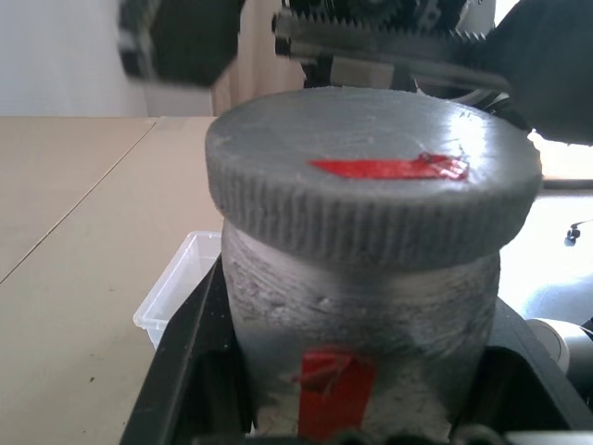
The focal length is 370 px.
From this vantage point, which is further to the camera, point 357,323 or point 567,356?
point 567,356

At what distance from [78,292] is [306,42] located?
10.93 inches

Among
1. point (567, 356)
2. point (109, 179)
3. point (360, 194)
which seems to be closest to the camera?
point (360, 194)

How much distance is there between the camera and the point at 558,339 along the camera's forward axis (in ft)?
1.10

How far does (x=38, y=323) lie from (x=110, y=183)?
0.23m

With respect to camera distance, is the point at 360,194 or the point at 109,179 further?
the point at 109,179

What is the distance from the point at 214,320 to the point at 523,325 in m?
0.06

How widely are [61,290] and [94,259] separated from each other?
4.2cm

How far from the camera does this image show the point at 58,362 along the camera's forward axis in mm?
231

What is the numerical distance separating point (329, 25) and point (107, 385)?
22.9 centimetres

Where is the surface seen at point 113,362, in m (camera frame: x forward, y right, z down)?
(0.231, -0.117, 0.089)

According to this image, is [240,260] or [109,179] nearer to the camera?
[240,260]

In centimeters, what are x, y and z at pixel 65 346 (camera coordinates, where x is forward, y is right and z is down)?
(24.1, -15.4, 8.2)

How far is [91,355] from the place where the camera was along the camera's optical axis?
0.771ft

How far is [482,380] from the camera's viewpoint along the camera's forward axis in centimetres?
6.5

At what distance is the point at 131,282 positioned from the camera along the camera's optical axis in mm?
296

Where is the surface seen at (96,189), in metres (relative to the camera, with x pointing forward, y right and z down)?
(0.433, -0.238, -0.041)

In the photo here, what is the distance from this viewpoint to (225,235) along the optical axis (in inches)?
2.39

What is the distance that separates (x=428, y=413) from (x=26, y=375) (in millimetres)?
255

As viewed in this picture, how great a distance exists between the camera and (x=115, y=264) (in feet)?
1.03

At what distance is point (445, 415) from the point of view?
6.4 cm

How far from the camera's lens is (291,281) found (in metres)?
0.06

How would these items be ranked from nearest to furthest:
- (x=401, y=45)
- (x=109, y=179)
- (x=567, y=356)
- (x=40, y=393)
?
(x=401, y=45)
(x=40, y=393)
(x=567, y=356)
(x=109, y=179)
